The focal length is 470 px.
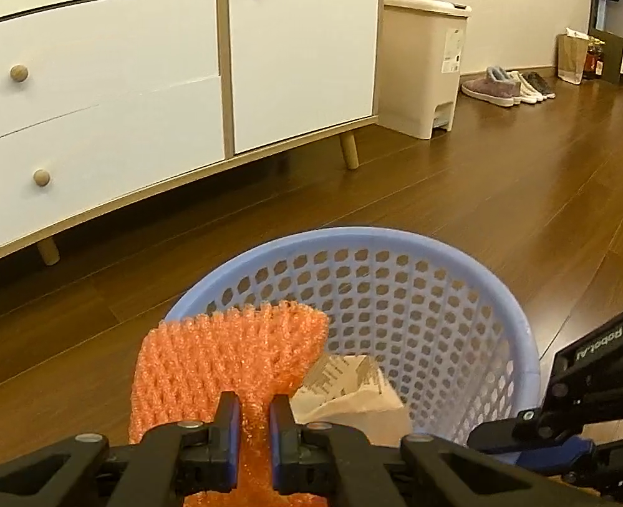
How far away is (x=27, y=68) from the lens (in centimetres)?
45.7

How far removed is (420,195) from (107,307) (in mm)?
661

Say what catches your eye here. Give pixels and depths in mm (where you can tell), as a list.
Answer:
- white dresser (20, 75): 451 mm
- blue perforated basket (426, 300)
- crumpled brown paper bag (348, 394)
- beige bin (423, 66): 1165 mm
- orange foam net (226, 353)

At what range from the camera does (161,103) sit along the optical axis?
62.5cm

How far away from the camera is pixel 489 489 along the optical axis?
0.08 meters

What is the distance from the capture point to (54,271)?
2.264 ft

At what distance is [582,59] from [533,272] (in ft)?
9.34

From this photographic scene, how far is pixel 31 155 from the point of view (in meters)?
0.51

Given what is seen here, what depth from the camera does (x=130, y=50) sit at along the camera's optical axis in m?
0.55

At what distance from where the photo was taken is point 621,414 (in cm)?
14.3

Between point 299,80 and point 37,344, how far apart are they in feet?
2.01

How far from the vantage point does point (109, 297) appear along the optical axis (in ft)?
2.12

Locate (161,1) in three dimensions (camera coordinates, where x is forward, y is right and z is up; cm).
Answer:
(54.8, -19.6, 35.3)

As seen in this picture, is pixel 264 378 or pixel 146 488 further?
pixel 264 378

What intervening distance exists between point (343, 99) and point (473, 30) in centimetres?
118.8

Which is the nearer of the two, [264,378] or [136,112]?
[264,378]

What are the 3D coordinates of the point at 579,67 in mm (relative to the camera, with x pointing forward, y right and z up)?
(2620, 1865, 1307)

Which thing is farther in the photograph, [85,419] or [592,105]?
[592,105]
